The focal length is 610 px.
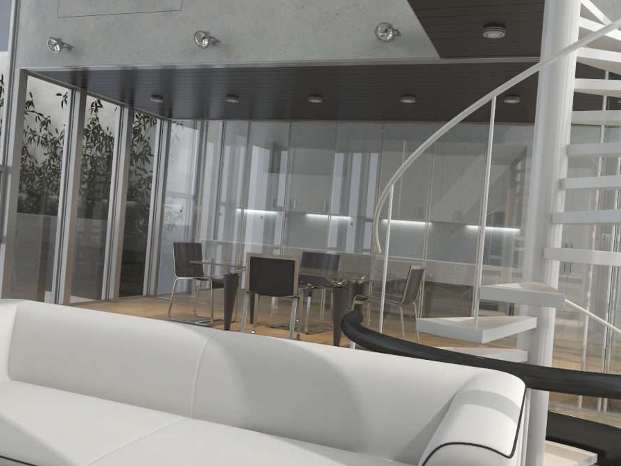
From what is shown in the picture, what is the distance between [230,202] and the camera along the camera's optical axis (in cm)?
888

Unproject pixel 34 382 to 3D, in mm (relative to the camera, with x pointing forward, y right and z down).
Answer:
(2892, -1286, 696)

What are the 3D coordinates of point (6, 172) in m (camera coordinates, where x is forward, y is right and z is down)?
(6.75, -3.30, -0.66)

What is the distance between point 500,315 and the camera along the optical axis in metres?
7.45

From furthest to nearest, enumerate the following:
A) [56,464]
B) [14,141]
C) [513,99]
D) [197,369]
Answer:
[14,141], [513,99], [197,369], [56,464]

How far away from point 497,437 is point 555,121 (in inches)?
95.7

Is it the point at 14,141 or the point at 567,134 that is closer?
the point at 567,134

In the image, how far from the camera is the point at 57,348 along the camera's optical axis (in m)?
2.85

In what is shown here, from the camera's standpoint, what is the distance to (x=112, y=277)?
844 centimetres

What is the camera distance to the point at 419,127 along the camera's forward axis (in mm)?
7886

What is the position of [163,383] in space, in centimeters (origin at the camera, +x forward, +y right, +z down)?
(262, -62, 64)

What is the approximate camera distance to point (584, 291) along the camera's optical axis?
7086mm

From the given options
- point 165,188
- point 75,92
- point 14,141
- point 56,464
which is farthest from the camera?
point 165,188

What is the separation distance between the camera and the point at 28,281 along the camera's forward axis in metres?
7.21

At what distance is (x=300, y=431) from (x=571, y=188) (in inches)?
82.5

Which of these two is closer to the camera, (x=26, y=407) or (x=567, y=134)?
(x=26, y=407)

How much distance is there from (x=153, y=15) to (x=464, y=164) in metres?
4.01

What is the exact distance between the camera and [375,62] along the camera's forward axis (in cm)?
529

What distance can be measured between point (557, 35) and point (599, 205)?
6.50ft

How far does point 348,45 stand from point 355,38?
83mm

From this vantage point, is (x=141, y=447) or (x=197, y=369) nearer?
(x=141, y=447)

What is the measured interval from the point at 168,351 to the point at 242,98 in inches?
202

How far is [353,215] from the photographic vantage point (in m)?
8.17
